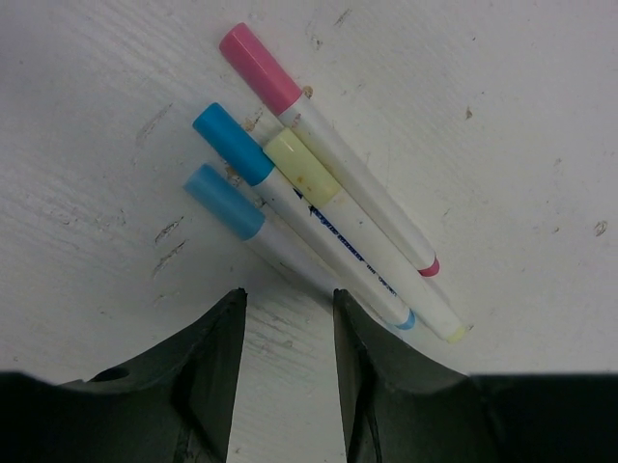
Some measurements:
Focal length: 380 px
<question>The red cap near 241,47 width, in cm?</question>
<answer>1.2</answer>
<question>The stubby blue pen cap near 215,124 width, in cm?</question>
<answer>1.2</answer>
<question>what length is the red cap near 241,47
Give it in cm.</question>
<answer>3.1</answer>
